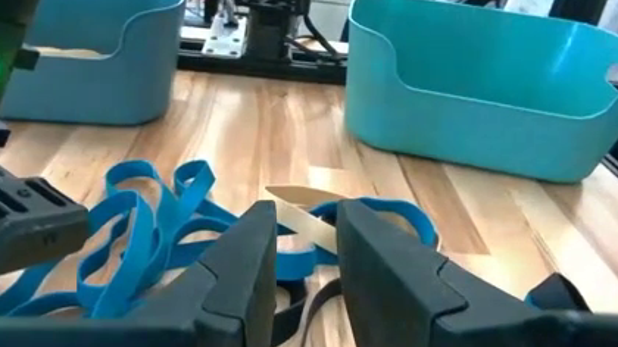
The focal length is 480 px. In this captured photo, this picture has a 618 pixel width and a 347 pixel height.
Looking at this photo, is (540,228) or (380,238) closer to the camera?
(380,238)

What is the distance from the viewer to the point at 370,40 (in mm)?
421

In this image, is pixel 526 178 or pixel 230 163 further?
pixel 526 178

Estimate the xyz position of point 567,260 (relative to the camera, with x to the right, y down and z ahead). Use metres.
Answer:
(0.193, 0.065, 0.380)

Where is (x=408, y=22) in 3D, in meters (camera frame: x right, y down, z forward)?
(0.119, -0.184, 0.579)

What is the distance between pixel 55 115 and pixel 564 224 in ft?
1.510

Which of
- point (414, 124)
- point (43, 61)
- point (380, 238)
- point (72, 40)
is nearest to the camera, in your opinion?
point (380, 238)

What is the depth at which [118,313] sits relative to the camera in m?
0.250

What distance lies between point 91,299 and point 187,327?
0.246 meters

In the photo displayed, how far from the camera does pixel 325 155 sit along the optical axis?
1.515ft

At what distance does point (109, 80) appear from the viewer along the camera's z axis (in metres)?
0.406

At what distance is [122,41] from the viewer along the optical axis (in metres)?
0.387

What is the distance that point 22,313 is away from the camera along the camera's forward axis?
0.818 feet

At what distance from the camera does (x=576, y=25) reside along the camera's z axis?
55.5cm

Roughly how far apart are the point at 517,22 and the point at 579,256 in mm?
302

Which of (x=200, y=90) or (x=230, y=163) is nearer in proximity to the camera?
(x=230, y=163)

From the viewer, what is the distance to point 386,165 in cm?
46.2

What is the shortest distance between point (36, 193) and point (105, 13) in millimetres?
423

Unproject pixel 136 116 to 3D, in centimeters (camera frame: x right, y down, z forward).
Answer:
(-16.6, -5.4, 44.2)

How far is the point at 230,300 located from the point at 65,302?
9.44 inches

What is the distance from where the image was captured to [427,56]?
599 mm

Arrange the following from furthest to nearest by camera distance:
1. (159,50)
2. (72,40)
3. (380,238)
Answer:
(72,40), (159,50), (380,238)

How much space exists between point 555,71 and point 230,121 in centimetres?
39.0
